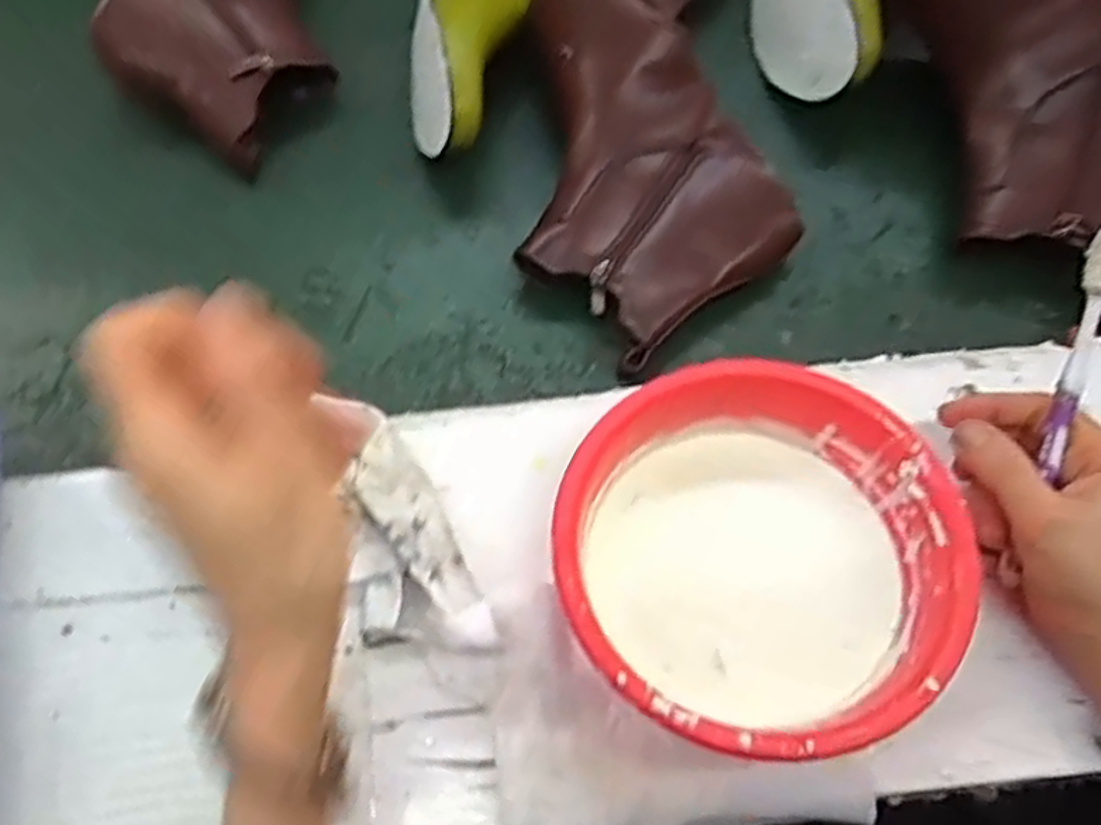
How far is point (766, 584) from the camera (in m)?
0.405
